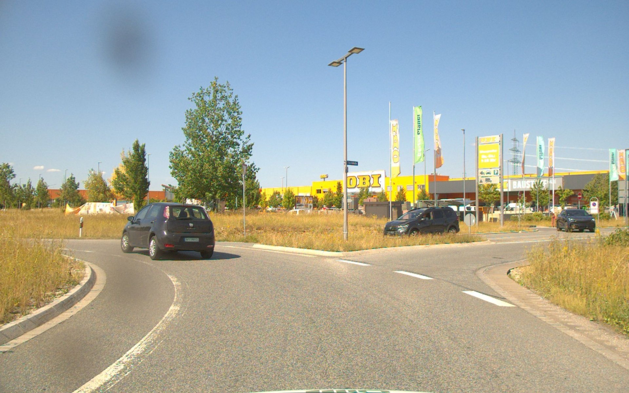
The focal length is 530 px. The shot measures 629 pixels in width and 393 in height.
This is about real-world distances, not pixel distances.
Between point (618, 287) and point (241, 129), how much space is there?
35.0m

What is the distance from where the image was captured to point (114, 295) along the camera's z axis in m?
8.34

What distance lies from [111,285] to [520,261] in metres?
11.8

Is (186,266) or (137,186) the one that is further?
(137,186)

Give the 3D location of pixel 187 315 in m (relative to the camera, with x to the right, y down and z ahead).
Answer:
(-1.77, 1.56, 7.07)

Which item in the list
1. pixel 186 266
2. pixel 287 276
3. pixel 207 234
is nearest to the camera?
pixel 287 276

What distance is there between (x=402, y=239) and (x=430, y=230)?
19.6 feet

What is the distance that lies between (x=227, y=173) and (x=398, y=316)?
35.9 meters

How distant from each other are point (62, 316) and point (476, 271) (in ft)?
29.3

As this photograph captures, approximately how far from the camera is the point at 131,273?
35.6 ft

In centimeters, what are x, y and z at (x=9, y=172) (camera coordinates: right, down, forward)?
(-3326, -210, 5681)

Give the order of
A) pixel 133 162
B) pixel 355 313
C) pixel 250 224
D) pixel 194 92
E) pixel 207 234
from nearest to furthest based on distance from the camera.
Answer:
pixel 355 313 → pixel 207 234 → pixel 250 224 → pixel 194 92 → pixel 133 162

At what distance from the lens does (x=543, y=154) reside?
6130 cm

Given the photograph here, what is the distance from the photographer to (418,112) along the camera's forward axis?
142 feet

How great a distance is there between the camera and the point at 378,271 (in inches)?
471

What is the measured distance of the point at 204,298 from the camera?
822cm

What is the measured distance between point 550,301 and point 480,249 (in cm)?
1238

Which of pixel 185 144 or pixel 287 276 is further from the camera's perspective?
pixel 185 144

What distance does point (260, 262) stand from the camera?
540 inches

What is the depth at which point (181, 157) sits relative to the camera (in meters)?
42.2

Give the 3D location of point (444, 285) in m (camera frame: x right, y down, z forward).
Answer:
(2.31, 1.62, 9.79)

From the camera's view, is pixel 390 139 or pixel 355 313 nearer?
pixel 355 313

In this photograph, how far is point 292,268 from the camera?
12.4 metres
